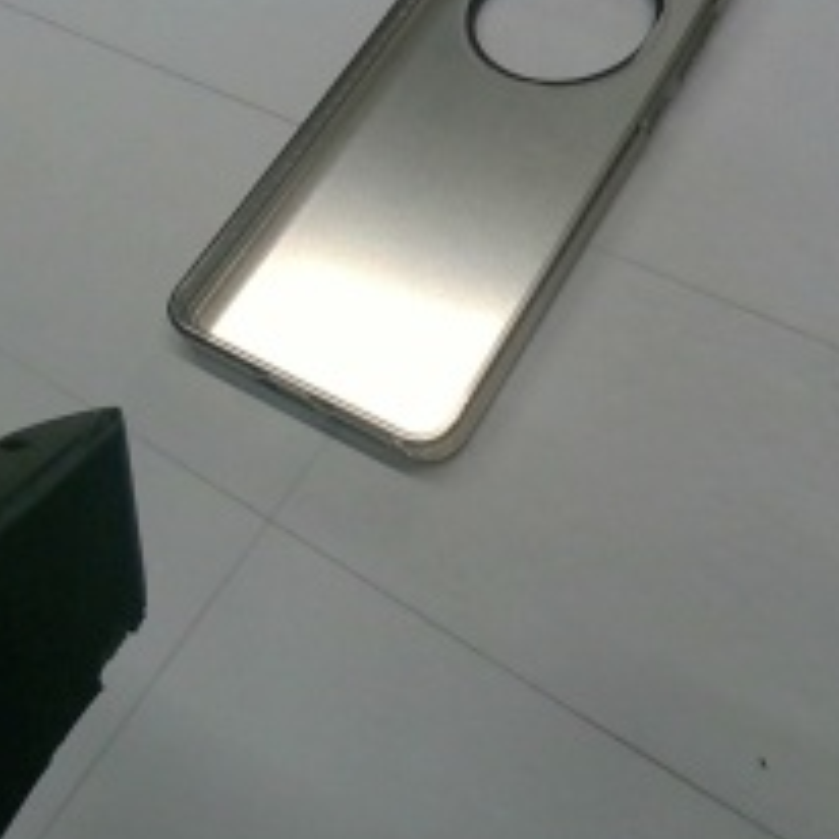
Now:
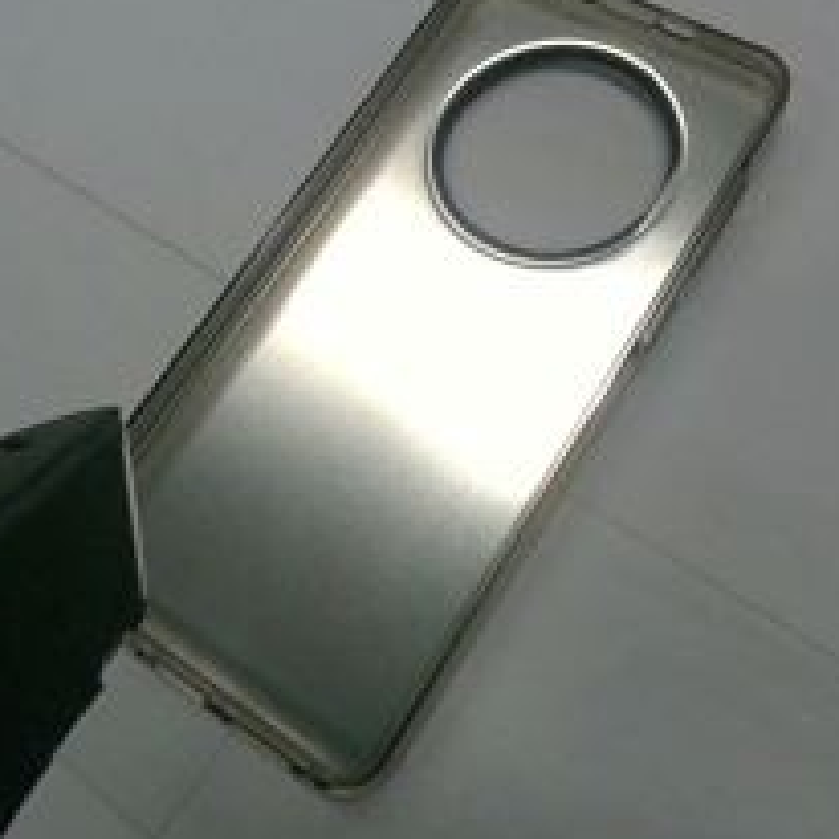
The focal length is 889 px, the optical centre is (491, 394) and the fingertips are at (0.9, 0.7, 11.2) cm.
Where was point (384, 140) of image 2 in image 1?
[428, 13]
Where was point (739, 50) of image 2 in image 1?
out of view
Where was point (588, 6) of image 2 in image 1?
out of view
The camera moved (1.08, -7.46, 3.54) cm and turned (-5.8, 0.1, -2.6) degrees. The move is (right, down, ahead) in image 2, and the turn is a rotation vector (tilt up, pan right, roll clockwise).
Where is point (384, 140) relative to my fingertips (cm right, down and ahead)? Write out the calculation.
In image 1: (428, 13)
Lens distortion: small
With the camera's turn undone = (428, 13) rotated by (5.8, -0.1, 2.6) degrees = (444, -101)
Shift in y = -101 - 140 = -241 px
Pixels from centre = -101 - 394 = -495 px
Depth = (focal length * move down - pixels from centre * move ahead) / shift = (889 * (-7.46) - (-495) * 3.54) / (-241) = (-6631.94 - (-1752.3)) / (-241) = -4879.64 / (-241) = 20.2 cm
Right of the camera = (x - centre x) * depth / focal length = (384 - 491) * 20.2 / 889 = -2.4 cm
Down from the camera = (y - centre y) * depth / focal length = (140 - 394) * 20.2 / 889 = -5.8 cm
Offset = (right, down, depth) - fingertips = (-2.4, -5.8, 20.2) - (0.9, 0.7, 11.2) = (-3.3, -6.5, 9.0) cm
Would the fingertips close on that exact spot? no
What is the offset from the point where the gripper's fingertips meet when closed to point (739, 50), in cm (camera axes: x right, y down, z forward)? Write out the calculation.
In image 1: out of view, so can't triangulate
Estimated depth ≈ 19.2 cm
Right of the camera = (x - centre x) * depth / focal length = (739 - 491) * 19.2 / 889 = 5.4 cm
Down from the camera = (y - centre y) * depth / focal length = (50 - 394) * 19.2 / 889 = -7.4 cm
Offset = (right, down, depth) - fingertips = (5.4, -7.4, 19.2) - (0.9, 0.7, 11.2) = (4.5, -8.1, 8.0) cm
Would the fingertips close on that exact spot? no
